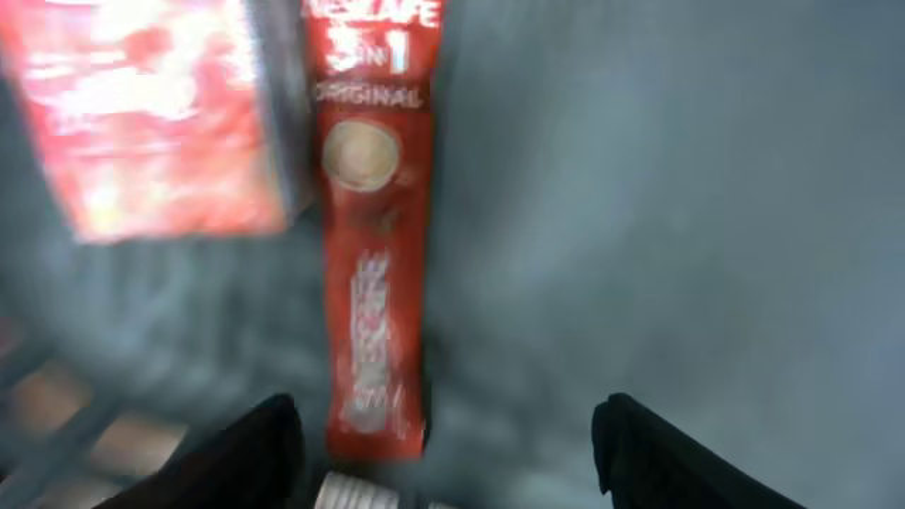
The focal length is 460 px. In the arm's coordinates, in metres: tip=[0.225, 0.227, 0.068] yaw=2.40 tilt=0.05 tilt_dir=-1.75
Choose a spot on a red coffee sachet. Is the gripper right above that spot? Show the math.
Red coffee sachet: pixel (371, 283)
Spot straight below the gripper: (454, 303)
Error right in the image: about -0.024 m
Error up in the image: about 0.011 m
Image right, in the arm's axes = (cos(yaw), sin(yaw)) = (cos(2.40), sin(2.40)) = (-0.737, 0.675)
Image up, in the arm's axes = (-sin(yaw), cos(yaw)) = (-0.675, -0.737)
Move = error right * image right + error up * image up = -0.024 * (-0.737, 0.675) + 0.011 * (-0.675, -0.737) = (0.010, -0.024) m
Goal = tip + move = (0.225, 0.227) + (0.010, -0.024) = (0.235, 0.203) m
Length of the move = sqrt(0.010^2 + (-0.024)^2) = 0.026 m
Lined up (within 0.02 m)? 0.026 >= 0.02, so no
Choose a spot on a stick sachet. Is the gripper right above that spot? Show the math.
Stick sachet: pixel (371, 242)
Spot straight below the gripper: (454, 303)
Error right in the image: about -0.022 m
Error up in the image: about 0.024 m
Image right, in the arm's axes = (cos(yaw), sin(yaw)) = (cos(2.40), sin(2.40)) = (-0.737, 0.675)
Image up, in the arm's axes = (-sin(yaw), cos(yaw)) = (-0.675, -0.737)
Move = error right * image right + error up * image up = -0.022 * (-0.737, 0.675) + 0.024 * (-0.675, -0.737) = (0.000, -0.033) m
Goal = tip + move = (0.225, 0.227) + (0.000, -0.033) = (0.225, 0.194) m
Length of the move = sqrt(0.000^2 + (-0.033)^2) = 0.033 m
Lined up (within 0.02 m)? 0.033 >= 0.02, so no
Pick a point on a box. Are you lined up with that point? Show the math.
Box: pixel (156, 115)
Spot straight below the gripper: (454, 303)
Error right in the image: about -0.061 m
Error up in the image: about 0.058 m
Image right, in the arm's axes = (cos(yaw), sin(yaw)) = (cos(2.40), sin(2.40)) = (-0.737, 0.675)
Image up, in the arm's axes = (-sin(yaw), cos(yaw)) = (-0.675, -0.737)
Move = error right * image right + error up * image up = -0.061 * (-0.737, 0.675) + 0.058 * (-0.675, -0.737) = (0.006, -0.084) m
Goal = tip + move = (0.225, 0.227) + (0.006, -0.084) = (0.231, 0.143) m
Length of the move = sqrt(0.006^2 + (-0.084)^2) = 0.084 m
Lined up (within 0.02 m)? 0.084 >= 0.02, so no
